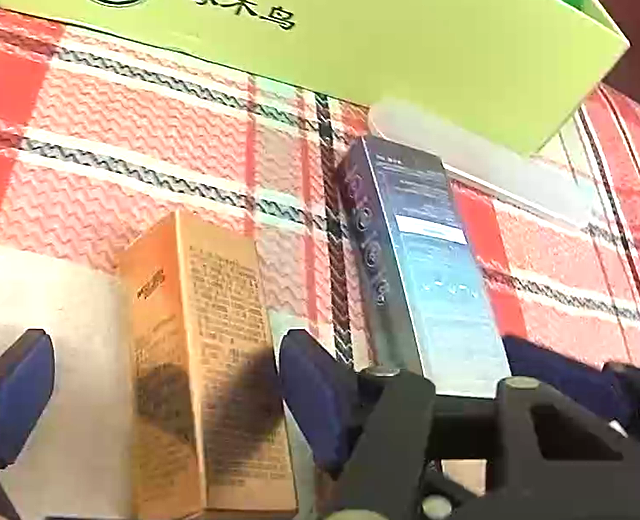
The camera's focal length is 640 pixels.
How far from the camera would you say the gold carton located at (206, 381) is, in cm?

~14.0 centimeters

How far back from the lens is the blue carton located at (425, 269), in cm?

~21.0 centimeters

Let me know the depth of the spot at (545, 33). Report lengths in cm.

~25.6 centimeters

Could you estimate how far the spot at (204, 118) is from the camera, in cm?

~23.2 centimeters

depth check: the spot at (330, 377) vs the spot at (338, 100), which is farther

The spot at (338, 100)

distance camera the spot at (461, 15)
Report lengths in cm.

~24.3 centimeters

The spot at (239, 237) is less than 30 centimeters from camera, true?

Yes

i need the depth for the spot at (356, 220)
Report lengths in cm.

~23.1 centimeters

